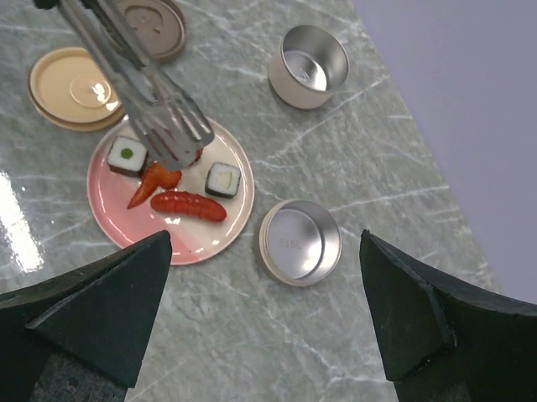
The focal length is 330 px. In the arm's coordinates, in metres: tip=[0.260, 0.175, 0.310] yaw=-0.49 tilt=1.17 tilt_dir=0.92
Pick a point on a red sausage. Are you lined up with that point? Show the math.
Red sausage: pixel (188, 204)
Going straight down, the gripper lands at: (189, 271)
Error right in the image ≈ -0.010 m
Error up in the image ≈ 0.078 m
Image right, in the arm's axes = (cos(yaw), sin(yaw)) = (cos(-0.49), sin(-0.49)) = (0.882, -0.471)
Image up, in the arm's axes = (-sin(yaw), cos(yaw)) = (0.471, 0.882)
Move = error right × image right + error up × image up = -0.010 × (0.882, -0.471) + 0.078 × (0.471, 0.882) = (0.028, 0.074) m
Goal = tip + move = (0.260, 0.175) + (0.028, 0.074) = (0.288, 0.249) m
Distance to move = √(0.028² + 0.074²) = 0.079 m
Lined up (within 0.02 m)? 0.079 ≥ 0.02, so no
